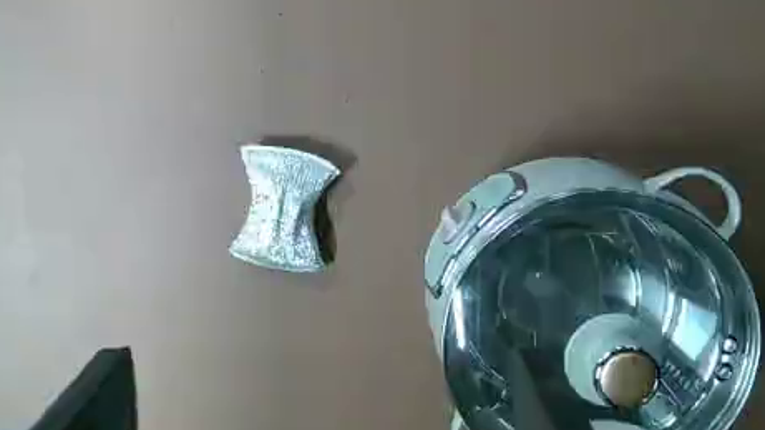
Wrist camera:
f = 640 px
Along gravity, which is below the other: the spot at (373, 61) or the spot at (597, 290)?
It's the spot at (373, 61).
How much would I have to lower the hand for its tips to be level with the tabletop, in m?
The drop is 0.451m.
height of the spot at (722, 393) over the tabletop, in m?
It's 0.139m up.
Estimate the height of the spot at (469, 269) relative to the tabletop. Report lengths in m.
Its height is 0.129m.
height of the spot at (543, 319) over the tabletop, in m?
It's 0.032m up.
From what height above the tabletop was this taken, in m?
It's 0.599m up.
